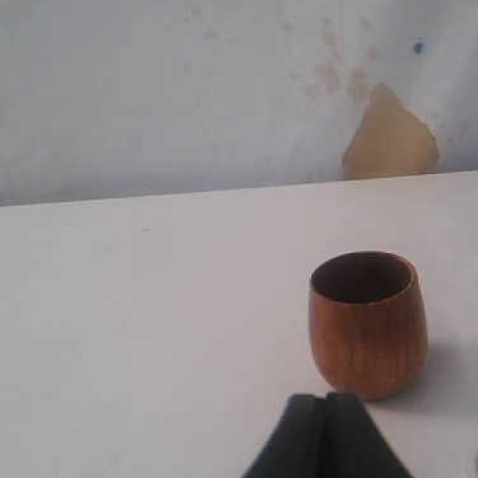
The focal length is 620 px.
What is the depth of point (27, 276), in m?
0.612
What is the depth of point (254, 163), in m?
0.741
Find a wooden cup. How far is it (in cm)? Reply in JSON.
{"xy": [368, 314], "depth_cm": 35.8}
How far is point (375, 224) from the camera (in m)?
0.618
